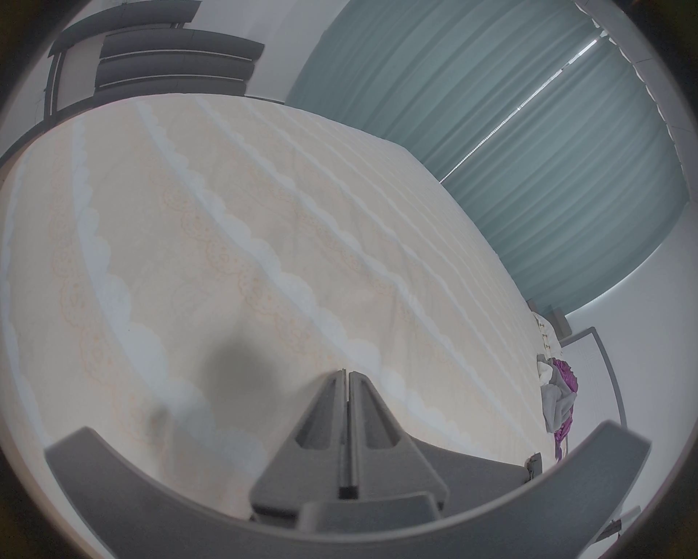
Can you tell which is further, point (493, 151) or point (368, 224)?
point (493, 151)

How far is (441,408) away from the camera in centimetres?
12.4

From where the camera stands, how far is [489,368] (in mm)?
206

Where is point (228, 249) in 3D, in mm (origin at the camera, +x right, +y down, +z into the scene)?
(-69, -18, 97)

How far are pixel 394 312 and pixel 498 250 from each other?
164.7cm

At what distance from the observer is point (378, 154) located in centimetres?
45.2

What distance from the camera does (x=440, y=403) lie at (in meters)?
0.13

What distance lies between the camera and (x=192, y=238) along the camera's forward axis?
0.09 meters

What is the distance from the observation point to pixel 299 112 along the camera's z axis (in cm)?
30.8

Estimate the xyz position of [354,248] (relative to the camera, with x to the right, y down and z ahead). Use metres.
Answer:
(0.006, -0.028, 0.165)

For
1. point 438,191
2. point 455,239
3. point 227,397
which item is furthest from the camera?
point 438,191

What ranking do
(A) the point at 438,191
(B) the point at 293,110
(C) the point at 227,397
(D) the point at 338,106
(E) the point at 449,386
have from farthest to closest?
(D) the point at 338,106 → (A) the point at 438,191 → (B) the point at 293,110 → (E) the point at 449,386 → (C) the point at 227,397

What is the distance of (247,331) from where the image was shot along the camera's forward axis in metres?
0.08

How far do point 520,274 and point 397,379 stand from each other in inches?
72.73

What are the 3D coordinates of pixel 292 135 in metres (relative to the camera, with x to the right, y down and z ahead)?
(-0.081, -0.208, 0.226)

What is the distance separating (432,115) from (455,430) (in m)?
1.71

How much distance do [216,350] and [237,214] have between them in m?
0.09

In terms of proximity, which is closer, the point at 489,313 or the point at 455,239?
the point at 489,313

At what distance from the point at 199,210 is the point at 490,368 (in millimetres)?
355

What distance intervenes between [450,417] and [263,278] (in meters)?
0.18

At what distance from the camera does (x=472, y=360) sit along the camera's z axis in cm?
18.6

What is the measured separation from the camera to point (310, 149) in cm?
23.1
